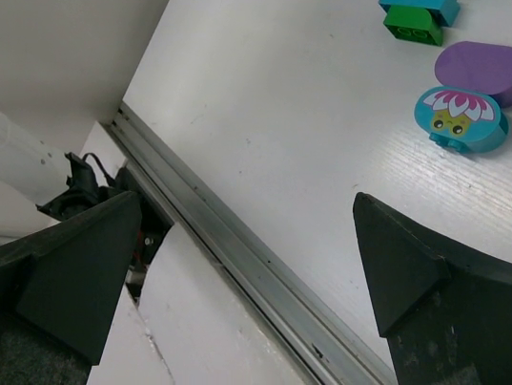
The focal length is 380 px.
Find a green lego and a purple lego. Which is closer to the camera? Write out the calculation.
Green lego: at (411, 24), depth ≈ 32.7 cm
Purple lego: at (492, 70), depth ≈ 27.2 cm
Depths: 27.2 < 32.7
Closer: purple lego
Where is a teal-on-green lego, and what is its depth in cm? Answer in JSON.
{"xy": [439, 0], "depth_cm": 31.5}
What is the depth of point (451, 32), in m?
0.33
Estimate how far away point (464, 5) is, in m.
0.33
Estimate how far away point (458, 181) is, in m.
0.30
